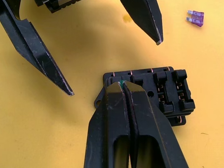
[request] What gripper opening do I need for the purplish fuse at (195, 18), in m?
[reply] 0.018m
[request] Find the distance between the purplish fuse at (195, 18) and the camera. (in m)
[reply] 0.172m
